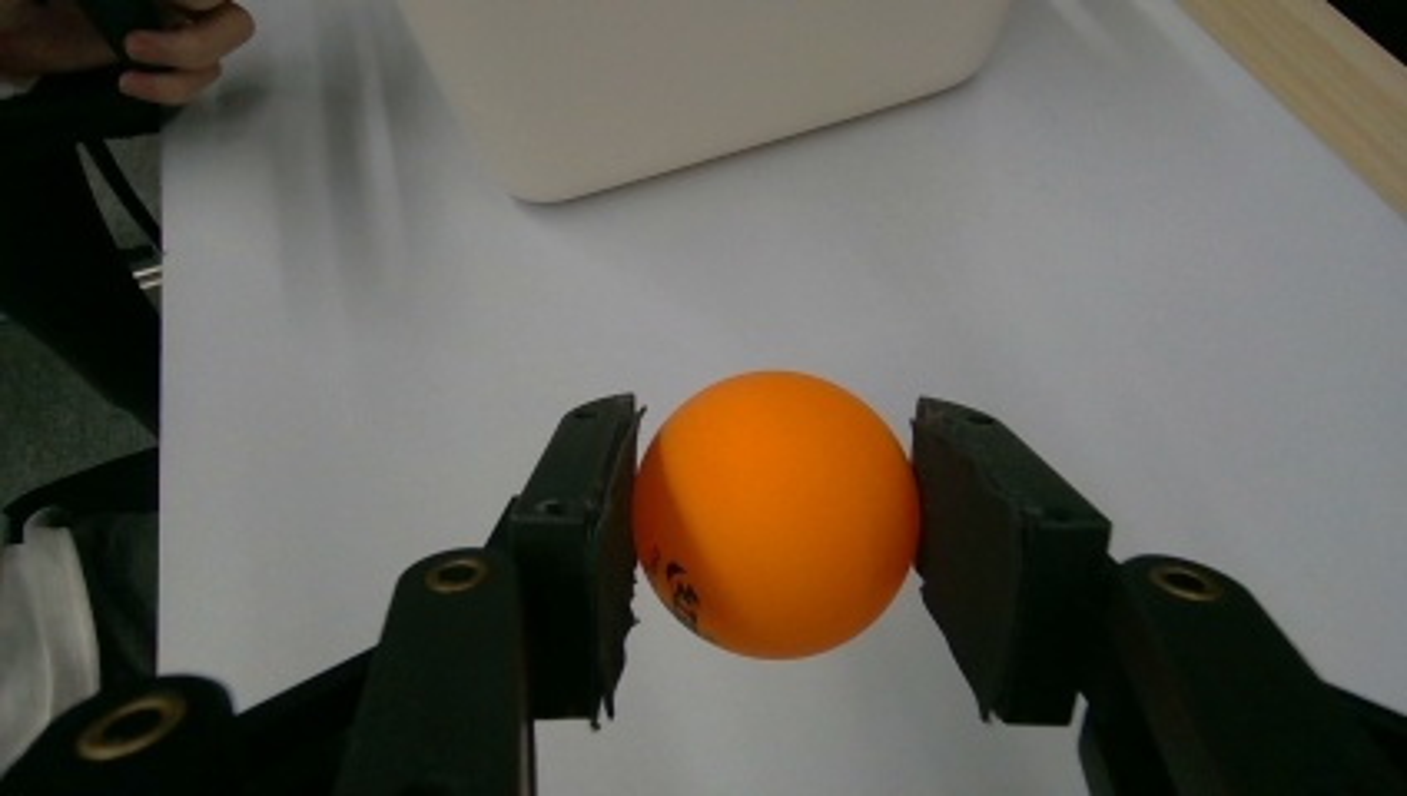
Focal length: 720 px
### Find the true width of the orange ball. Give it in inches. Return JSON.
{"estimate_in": 1.3}

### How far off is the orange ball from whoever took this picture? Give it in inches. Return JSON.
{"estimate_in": 2.8}

